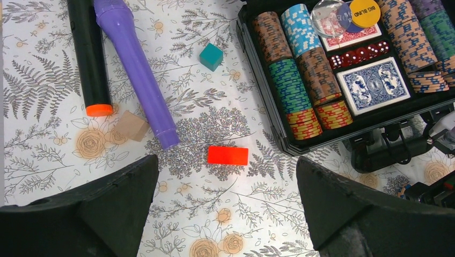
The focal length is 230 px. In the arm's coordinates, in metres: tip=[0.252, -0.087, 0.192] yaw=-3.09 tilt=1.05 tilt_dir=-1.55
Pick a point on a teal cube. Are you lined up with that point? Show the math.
Teal cube: pixel (211, 56)
Going straight down, the gripper lands at: (220, 165)
Gap right in the picture ≈ -0.015 m
Gap up in the picture ≈ 0.152 m
Picture right, in the arm's axes = (cos(yaw), sin(yaw)) = (cos(-3.09), sin(-3.09)) = (-0.999, -0.052)
Picture up, in the arm's axes = (-sin(yaw), cos(yaw)) = (0.052, -0.999)
Move = gap right × picture right + gap up × picture up = -0.015 × (-0.999, -0.052) + 0.152 × (0.052, -0.999) = (0.023, -0.151) m
New position = tip + move = (0.252, -0.087) + (0.023, -0.151) = (0.275, -0.238) m
Length of the move = √(0.023² + (-0.151)²) = 0.153 m
Lined up (within 0.02 m)? 0.153 ≥ 0.02, so no
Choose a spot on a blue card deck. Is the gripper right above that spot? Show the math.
Blue card deck: pixel (372, 83)
Going straight down, the gripper lands at: (220, 165)
Gap right in the picture ≈ 0.214 m
Gap up in the picture ≈ 0.116 m
Picture right, in the arm's axes = (cos(yaw), sin(yaw)) = (cos(-3.09), sin(-3.09)) = (-0.999, -0.052)
Picture up, in the arm's axes = (-sin(yaw), cos(yaw)) = (0.052, -0.999)
Move = gap right × picture right + gap up × picture up = 0.214 × (-0.999, -0.052) + 0.116 × (0.052, -0.999) = (-0.208, -0.127) m
New position = tip + move = (0.252, -0.087) + (-0.208, -0.127) = (0.044, -0.214) m
Length of the move = √((-0.208)² + (-0.127)²) = 0.244 m
Lined up (within 0.02 m)? 0.244 ≥ 0.02, so no
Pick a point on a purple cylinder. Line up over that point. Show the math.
Purple cylinder: pixel (114, 14)
Going straight down, the gripper lands at: (220, 165)
Gap right in the picture ≈ -0.144 m
Gap up in the picture ≈ 0.199 m
Picture right, in the arm's axes = (cos(yaw), sin(yaw)) = (cos(-3.09), sin(-3.09)) = (-0.999, -0.052)
Picture up, in the arm's axes = (-sin(yaw), cos(yaw)) = (0.052, -0.999)
Move = gap right × picture right + gap up × picture up = -0.144 × (-0.999, -0.052) + 0.199 × (0.052, -0.999) = (0.154, -0.191) m
New position = tip + move = (0.252, -0.087) + (0.154, -0.191) = (0.406, -0.278) m
Length of the move = √(0.154² + (-0.191)²) = 0.245 m
Lined up to begin with (within 0.02 m)? 0.245 ≥ 0.02, so no
